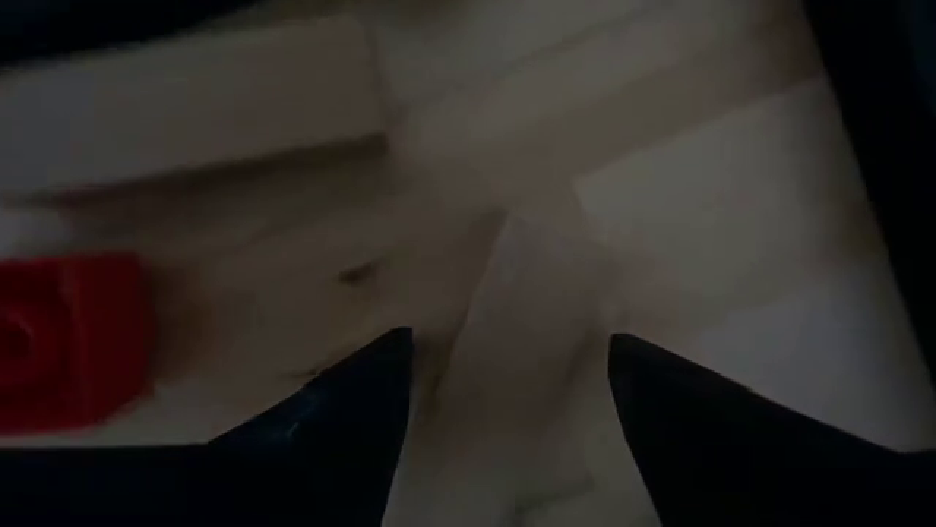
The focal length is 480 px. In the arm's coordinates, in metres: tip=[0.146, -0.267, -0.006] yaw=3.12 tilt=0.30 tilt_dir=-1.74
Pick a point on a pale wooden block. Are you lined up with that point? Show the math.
Pale wooden block: pixel (534, 314)
Where the gripper would land: (514, 340)
Offset right in the image ~ 0.005 m
Offset up in the image ~ 0.006 m
Image right, in the arm's axes = (cos(yaw), sin(yaw)) = (cos(3.12), sin(3.12)) = (-1.000, 0.022)
Image up, in the arm's axes = (-sin(yaw), cos(yaw)) = (-0.022, -1.000)
Move = offset right * image right + offset up * image up = 0.005 * (-1.000, 0.022) + 0.006 * (-0.022, -1.000) = (-0.005, -0.006) m
Goal = tip + move = (0.146, -0.267) + (-0.005, -0.006) = (0.141, -0.273) m
Length of the move = sqrt((-0.005)**2 + (-0.006)**2) = 0.008 m
Lined up (within 0.02 m)? 0.008 < 0.02, so yes
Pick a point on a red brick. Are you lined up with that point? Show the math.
Red brick: pixel (66, 340)
Where the gripper would land: (514, 340)
Offset right in the image ~ -0.085 m
Offset up in the image ~ 0.006 m
Image right, in the arm's axes = (cos(yaw), sin(yaw)) = (cos(3.12), sin(3.12)) = (-1.000, 0.022)
Image up, in the arm's axes = (-sin(yaw), cos(yaw)) = (-0.022, -1.000)
Move = offset right * image right + offset up * image up = -0.085 * (-1.000, 0.022) + 0.006 * (-0.022, -1.000) = (0.085, -0.008) m
Goal = tip + move = (0.146, -0.267) + (0.085, -0.008) = (0.231, -0.275) m
Length of the move = sqrt(0.085**2 + (-0.008)**2) = 0.085 m
Lined up (within 0.02 m)? 0.085 >= 0.02, so no
